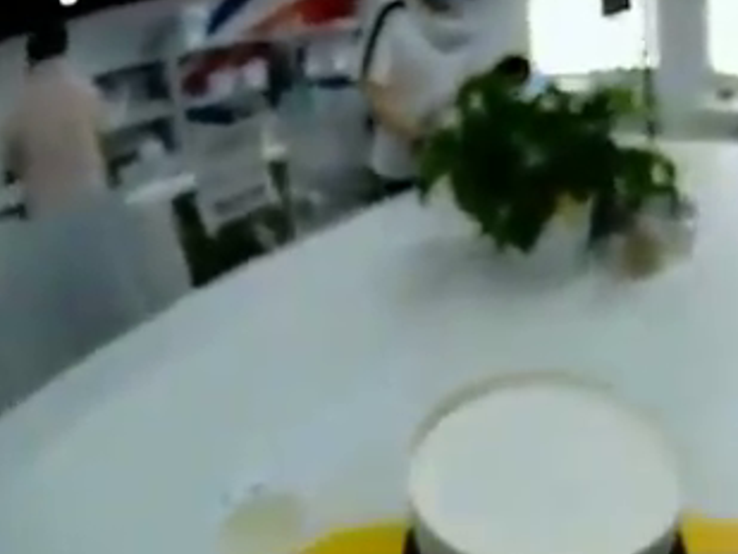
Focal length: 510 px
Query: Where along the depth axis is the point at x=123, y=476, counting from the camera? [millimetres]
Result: 536
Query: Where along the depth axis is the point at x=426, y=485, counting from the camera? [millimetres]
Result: 85
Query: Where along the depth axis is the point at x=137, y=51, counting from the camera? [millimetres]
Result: 4402
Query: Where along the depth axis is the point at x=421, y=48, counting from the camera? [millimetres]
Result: 1410
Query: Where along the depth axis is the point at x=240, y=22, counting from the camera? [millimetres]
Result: 5040
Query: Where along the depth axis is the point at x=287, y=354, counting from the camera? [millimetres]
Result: 715
